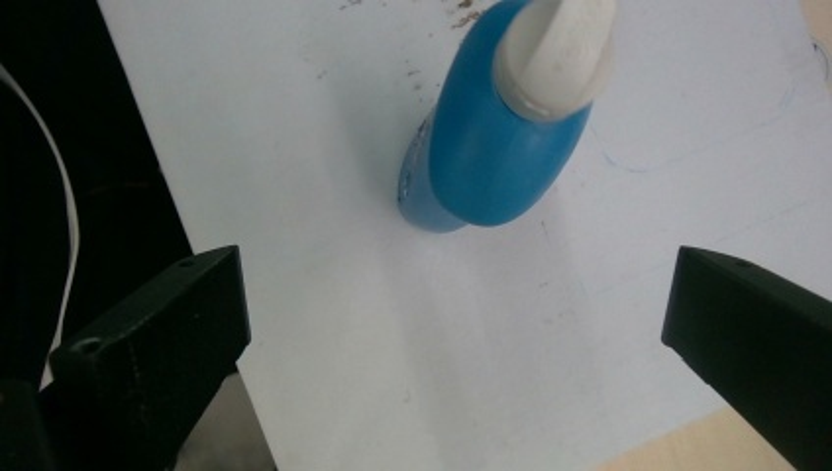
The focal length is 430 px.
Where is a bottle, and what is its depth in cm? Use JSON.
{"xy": [495, 142], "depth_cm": 13.6}
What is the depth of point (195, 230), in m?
0.28
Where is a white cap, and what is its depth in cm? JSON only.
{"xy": [552, 61], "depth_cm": 11.2}
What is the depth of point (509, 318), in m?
0.31
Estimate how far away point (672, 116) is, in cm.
32.4
